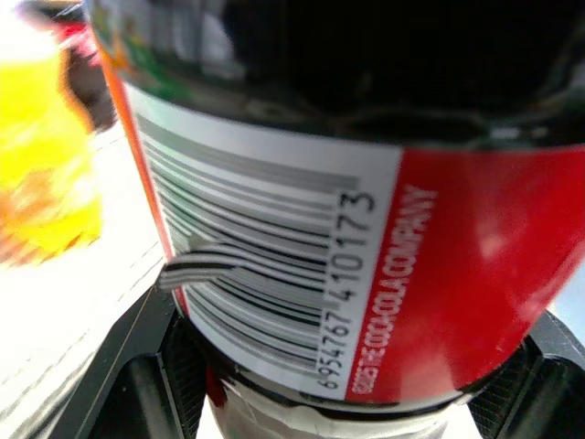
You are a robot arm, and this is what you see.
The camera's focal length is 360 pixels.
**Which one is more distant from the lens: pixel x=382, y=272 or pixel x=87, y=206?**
My answer is pixel x=87, y=206.

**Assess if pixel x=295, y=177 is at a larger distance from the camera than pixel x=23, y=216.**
no

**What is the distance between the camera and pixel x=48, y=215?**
Close to 207mm.

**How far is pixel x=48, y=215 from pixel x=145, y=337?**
~188mm

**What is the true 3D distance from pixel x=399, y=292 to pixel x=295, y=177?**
Looks like 21mm.

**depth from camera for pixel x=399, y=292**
47mm.

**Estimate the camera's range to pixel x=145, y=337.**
61mm, roughly.

